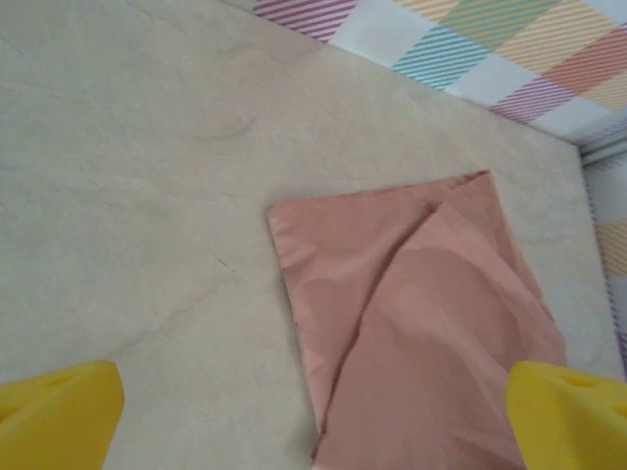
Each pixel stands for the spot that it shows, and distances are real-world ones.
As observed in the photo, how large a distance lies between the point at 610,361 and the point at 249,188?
56.0 cm

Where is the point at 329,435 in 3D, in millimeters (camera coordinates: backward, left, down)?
(-308, -12, 157)

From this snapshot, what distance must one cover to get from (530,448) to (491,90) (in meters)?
0.521

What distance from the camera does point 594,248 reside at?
603 millimetres

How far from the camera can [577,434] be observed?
2.79 inches

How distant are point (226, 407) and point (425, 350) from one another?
0.649 feet

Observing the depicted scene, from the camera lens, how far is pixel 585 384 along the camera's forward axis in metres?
0.078

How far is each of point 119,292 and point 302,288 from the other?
5.64 inches

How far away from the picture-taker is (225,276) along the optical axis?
0.311 metres

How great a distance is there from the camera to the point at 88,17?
0.307 metres

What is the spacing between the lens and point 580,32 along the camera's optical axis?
0.423m

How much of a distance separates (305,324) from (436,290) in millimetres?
156

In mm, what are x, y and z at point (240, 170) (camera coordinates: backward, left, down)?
(-340, 63, -56)

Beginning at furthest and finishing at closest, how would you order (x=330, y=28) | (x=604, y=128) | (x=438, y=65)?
(x=604, y=128) > (x=438, y=65) > (x=330, y=28)

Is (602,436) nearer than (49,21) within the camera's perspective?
Yes

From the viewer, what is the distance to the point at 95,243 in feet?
0.890

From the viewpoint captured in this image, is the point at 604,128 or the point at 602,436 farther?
the point at 604,128

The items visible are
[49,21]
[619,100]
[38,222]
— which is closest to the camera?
[38,222]

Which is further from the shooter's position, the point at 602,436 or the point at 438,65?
the point at 438,65

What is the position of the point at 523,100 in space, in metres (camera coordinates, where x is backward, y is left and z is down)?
(-0.534, -0.286, -0.183)

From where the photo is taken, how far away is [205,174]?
1.061 ft

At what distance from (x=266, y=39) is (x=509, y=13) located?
247 millimetres

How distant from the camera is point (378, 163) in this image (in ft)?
1.388
